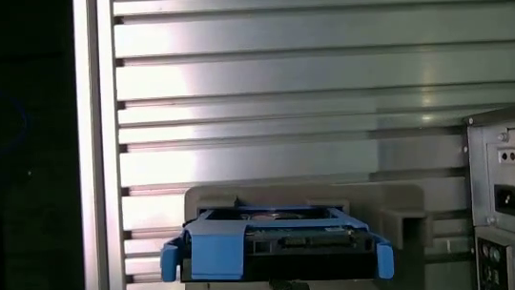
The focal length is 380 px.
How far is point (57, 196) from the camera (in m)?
1.14
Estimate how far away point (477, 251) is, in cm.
33.4
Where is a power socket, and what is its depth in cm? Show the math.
Pixel: (507, 198)
Edges: (508, 214), (509, 185)
Size in the image = sqrt((509 - 508)**2 + (214 - 185)**2) = 29 px
Actual size ~ 2.5 cm
Distance = focal length * actual size / size in the image = 380 * 2.5 / 29 = 32.8 cm
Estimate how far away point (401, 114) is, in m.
0.35
